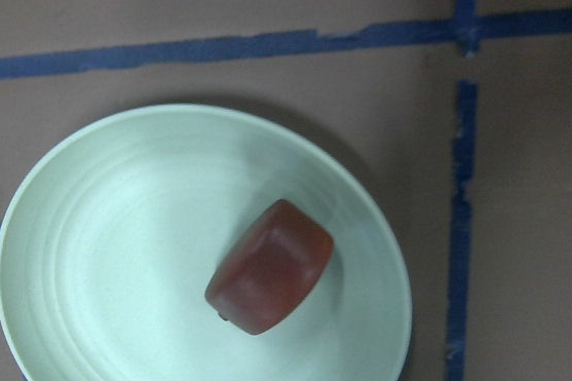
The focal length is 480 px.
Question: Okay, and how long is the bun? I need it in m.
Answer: 0.057m

